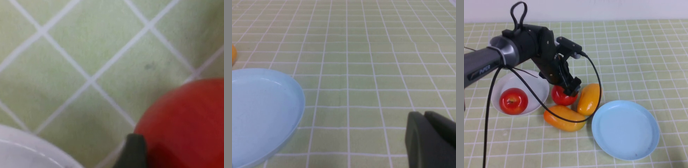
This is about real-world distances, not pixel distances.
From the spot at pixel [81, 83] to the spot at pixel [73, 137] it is 0.03 m.
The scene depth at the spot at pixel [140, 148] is 0.10 m.
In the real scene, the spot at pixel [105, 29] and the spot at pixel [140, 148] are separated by 0.10 m, point to point.
